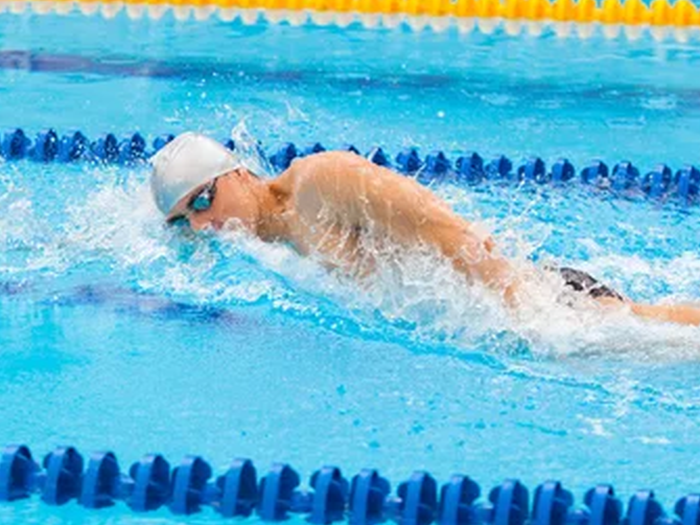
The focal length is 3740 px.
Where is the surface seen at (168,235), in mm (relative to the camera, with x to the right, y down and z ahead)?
(-427, -64, 8780)

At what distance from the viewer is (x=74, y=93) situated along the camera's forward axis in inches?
478

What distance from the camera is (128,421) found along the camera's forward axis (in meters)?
7.38

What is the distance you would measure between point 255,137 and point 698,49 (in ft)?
10.2

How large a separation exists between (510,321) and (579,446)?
0.93 metres

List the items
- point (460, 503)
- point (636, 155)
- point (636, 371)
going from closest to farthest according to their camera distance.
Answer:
point (460, 503), point (636, 371), point (636, 155)

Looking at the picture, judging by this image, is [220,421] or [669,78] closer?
[220,421]

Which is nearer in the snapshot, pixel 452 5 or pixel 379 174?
pixel 379 174

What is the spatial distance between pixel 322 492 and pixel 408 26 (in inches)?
311

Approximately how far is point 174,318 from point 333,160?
2.38ft

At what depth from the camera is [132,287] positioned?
8.97m

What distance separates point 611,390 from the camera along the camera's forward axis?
24.9 feet

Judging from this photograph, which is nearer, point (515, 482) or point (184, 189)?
point (515, 482)

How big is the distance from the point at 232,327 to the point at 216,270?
1.94 feet

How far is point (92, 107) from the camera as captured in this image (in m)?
11.8

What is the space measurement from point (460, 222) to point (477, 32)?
5980mm

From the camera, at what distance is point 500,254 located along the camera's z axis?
8162 mm

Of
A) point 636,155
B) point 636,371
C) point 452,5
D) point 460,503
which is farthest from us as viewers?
point 452,5

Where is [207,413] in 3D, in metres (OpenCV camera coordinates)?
(-0.29, 0.30, 7.51)

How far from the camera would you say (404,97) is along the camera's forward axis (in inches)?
480

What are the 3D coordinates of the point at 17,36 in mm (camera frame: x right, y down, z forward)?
(-1216, -826, 13666)

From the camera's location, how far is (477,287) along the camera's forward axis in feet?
26.6

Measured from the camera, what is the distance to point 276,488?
6460mm
